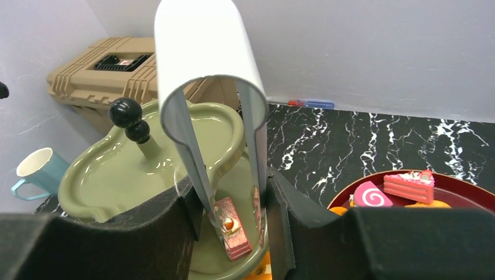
In a depth map where nearer surfaces are rendered brighter, which of the black knob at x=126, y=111 or the pink toy pastry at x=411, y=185 would appear brighter?
the black knob
If motion from the pink toy pastry's position to the black knob's position continued one more equal step, would it end up to the right or left of the black knob?
left
If I nudge the pink toy pastry closer to the black knob, which way does it travel in the photo, right or left?
left
If the true camera distance of the black knob were mistakenly recorded as the distance of the pink toy pastry, would the recorded value for the pink toy pastry be too high or too low?
too low
